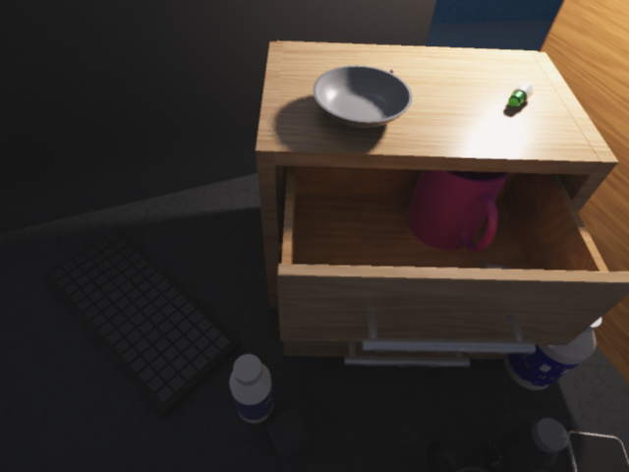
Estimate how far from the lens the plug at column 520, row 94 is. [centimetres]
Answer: Around 44.9 centimeters
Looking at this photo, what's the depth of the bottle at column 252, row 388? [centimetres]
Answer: Around 45.6 centimeters
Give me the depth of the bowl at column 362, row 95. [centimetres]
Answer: Around 45.7 centimeters
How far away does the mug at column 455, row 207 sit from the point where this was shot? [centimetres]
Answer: Around 45.5 centimeters
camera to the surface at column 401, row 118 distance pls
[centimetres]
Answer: Around 44.1 centimeters
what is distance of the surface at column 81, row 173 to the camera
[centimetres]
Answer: Around 75.3 centimeters
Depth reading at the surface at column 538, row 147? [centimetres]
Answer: Around 42.1 centimeters
